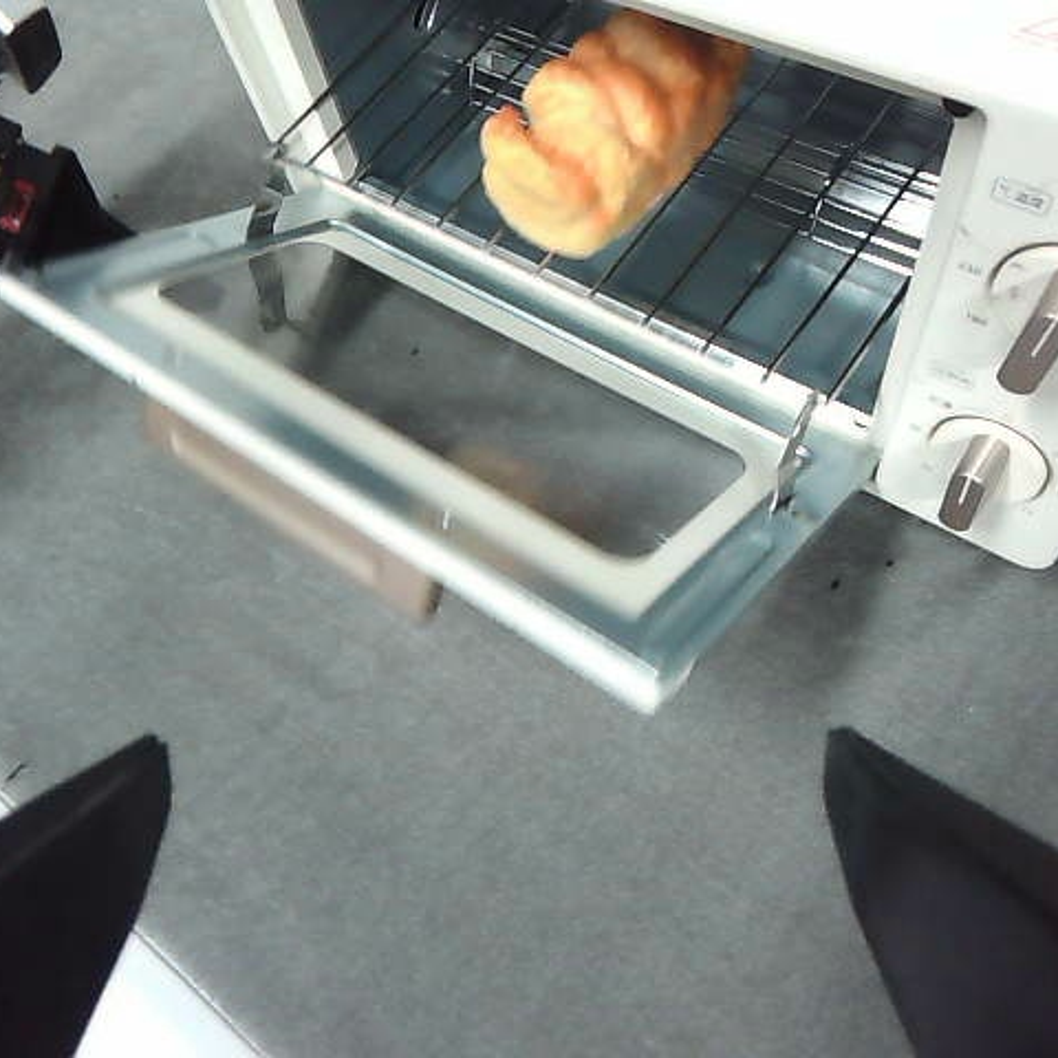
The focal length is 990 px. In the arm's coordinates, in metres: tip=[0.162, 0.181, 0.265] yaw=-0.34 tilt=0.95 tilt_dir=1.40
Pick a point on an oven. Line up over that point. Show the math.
Oven: pixel (834, 285)
Spot straight below the gripper: (656, 1006)
Gap right in the image ≈ 0.098 m
Gap up in the image ≈ 0.272 m
Image right, in the arm's axes = (cos(yaw), sin(yaw)) = (cos(-0.34), sin(-0.34)) = (0.943, -0.333)
Image up, in the arm's axes = (-sin(yaw), cos(yaw)) = (0.333, 0.943)
Move = gap right * image right + gap up * image up = 0.098 * (0.943, -0.333) + 0.272 * (0.333, 0.943) = (0.183, 0.224) m
Goal = tip + move = (0.162, 0.181) + (0.183, 0.224) = (0.345, 0.405) m
Distance to move = sqrt(0.183^2 + 0.224^2) = 0.289 m
Lined up already (within 0.02 m)? 0.289 >= 0.02, so no
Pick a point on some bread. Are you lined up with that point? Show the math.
Bread: pixel (627, 111)
Spot straight below the gripper: (656, 1006)
Gap right in the image ≈ 0.021 m (measured parallel to the ground, though from here the point appears left of the landing spot)
Gap up in the image ≈ 0.250 m
Image right, in the arm's axes = (cos(yaw), sin(yaw)) = (cos(-0.34), sin(-0.34)) = (0.943, -0.333)
Image up, in the arm's axes = (-sin(yaw), cos(yaw)) = (0.333, 0.943)
Move = gap right * image right + gap up * image up = 0.021 * (0.943, -0.333) + 0.250 * (0.333, 0.943) = (0.103, 0.229) m
Goal = tip + move = (0.162, 0.181) + (0.103, 0.229) = (0.265, 0.410) m
Distance to move = sqrt(0.103^2 + 0.229^2) = 0.251 m
Lined up (within 0.02 m)? 0.251 >= 0.02, so no
